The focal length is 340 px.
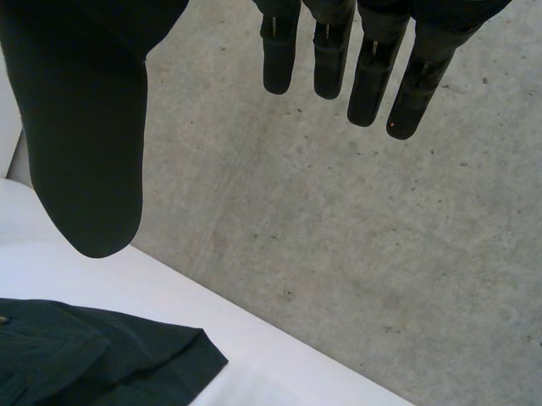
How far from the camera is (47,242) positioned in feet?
2.075

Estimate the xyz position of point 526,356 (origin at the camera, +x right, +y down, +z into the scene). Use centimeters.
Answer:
(45.6, 27.6, 58.4)

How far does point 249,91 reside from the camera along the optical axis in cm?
70.6

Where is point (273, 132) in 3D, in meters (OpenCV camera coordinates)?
(0.012, -0.141, 0.693)

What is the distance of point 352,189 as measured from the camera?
0.655 m

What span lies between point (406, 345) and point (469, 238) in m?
0.234

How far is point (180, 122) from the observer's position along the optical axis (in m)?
0.747

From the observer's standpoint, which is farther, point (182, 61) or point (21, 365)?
point (182, 61)

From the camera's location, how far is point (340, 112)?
0.659m

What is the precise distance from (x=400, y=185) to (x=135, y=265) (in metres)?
0.556

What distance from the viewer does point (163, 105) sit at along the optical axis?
75.7 centimetres

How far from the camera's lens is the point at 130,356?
14.05 inches

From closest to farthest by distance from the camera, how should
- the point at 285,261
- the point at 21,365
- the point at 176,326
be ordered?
the point at 21,365, the point at 176,326, the point at 285,261

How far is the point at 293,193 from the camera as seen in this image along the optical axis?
68.4 centimetres

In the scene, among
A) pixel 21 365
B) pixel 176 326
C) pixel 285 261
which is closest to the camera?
pixel 21 365

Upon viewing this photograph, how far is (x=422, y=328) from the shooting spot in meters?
0.626

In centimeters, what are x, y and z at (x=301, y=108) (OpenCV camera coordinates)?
(6.7, -18.6, 67.9)

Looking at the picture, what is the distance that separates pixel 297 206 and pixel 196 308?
0.279 metres

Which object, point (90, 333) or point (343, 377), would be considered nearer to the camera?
point (90, 333)

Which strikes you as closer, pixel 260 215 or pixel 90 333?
pixel 90 333

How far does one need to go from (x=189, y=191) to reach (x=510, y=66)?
2.171ft

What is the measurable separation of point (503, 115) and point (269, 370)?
23.59 inches

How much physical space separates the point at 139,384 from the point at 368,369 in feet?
1.534
